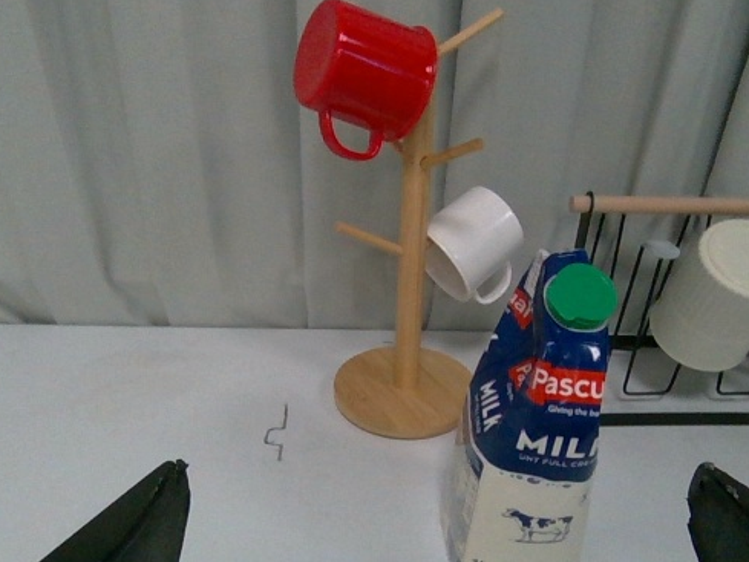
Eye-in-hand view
the green cap near [581, 294] width (real) (cm) = 3
measured depth of the cup near [475, 233] (cm) = 47
depth reading for the wooden mug tree near [400, 391] (cm) = 53
